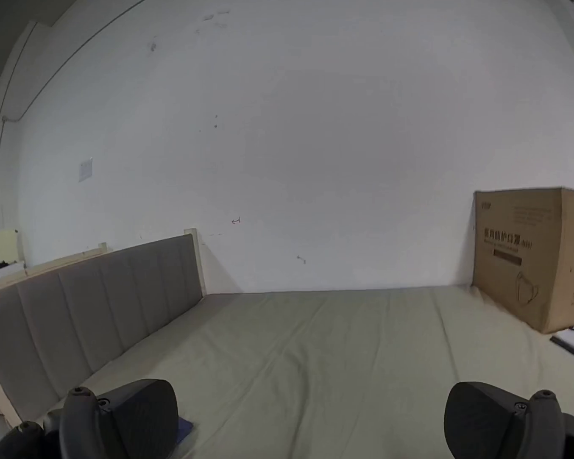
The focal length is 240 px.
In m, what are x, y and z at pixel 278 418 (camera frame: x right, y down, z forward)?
(-0.030, 0.418, 0.424)

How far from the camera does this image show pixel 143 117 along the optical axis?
1.353 metres

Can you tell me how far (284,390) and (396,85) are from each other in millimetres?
1330

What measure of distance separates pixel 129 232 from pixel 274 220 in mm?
1058

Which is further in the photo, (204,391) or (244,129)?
(244,129)

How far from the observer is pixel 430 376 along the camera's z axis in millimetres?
472

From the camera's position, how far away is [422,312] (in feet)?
2.746

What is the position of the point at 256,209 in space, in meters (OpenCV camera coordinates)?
(-0.153, -0.102, 1.215)

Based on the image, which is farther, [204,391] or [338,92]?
[338,92]

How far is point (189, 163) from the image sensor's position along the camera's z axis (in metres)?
1.287

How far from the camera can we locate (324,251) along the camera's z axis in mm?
1151

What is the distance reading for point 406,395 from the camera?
16.79 inches

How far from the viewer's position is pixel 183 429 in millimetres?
393

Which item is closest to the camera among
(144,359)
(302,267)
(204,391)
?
(204,391)

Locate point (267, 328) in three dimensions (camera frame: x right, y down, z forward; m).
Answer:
(-0.084, 0.388, 0.895)

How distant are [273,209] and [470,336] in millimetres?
1014

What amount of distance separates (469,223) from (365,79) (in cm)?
87.1

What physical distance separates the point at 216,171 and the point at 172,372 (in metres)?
0.979

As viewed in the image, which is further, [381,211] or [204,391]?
[381,211]

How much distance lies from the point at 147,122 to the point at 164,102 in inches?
6.82

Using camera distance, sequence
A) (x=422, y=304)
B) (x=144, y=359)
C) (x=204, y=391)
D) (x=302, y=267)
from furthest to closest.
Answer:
1. (x=302, y=267)
2. (x=422, y=304)
3. (x=144, y=359)
4. (x=204, y=391)

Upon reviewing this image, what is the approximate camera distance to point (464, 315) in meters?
0.747

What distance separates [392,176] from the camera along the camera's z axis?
3.394 ft
